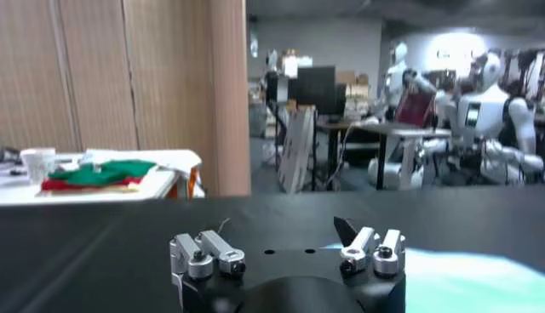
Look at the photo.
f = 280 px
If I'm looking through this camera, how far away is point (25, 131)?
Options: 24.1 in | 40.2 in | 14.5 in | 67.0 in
67.0 in
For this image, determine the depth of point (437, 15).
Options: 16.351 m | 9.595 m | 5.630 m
5.630 m
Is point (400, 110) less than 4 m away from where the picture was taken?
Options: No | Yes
Yes
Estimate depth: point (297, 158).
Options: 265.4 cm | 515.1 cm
265.4 cm
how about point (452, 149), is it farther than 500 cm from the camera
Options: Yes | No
No
